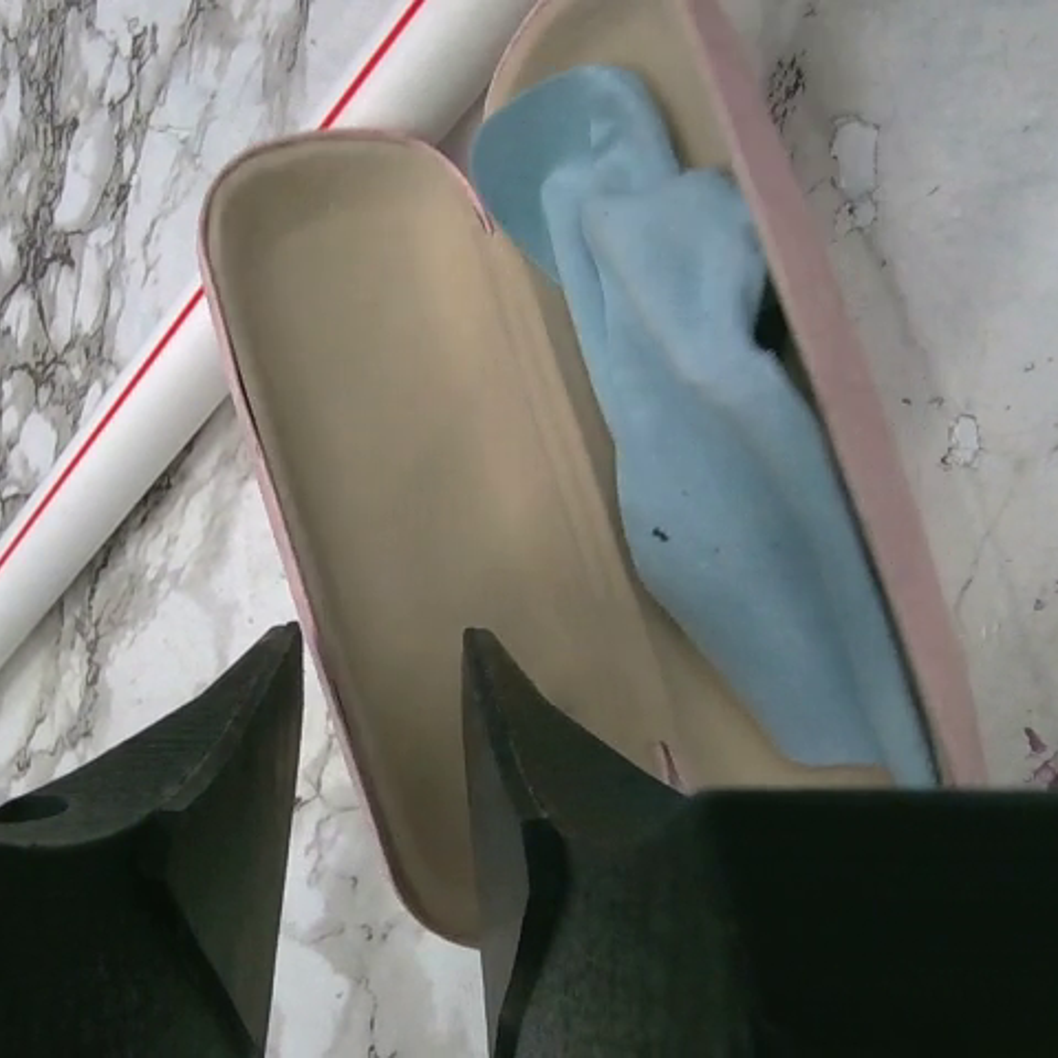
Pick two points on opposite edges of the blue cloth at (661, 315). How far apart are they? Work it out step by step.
True span ≈ 12.2 cm
Endpoints: (561, 75), (848, 762)
Apparent span = √((848 - 561)² + (762 - 75)²) = 745 px
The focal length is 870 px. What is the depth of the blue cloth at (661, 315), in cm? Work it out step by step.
Depth = focal length · true span / apparent span = 870 · 12.2 / 745 = 14.2 cm
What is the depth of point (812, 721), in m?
0.137
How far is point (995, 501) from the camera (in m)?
0.146
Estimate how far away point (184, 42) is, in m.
0.241
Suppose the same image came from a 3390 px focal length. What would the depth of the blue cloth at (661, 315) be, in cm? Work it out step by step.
Depth = focal length · true span / apparent span = 3390 · 12.2 / 745 = 55.5 cm
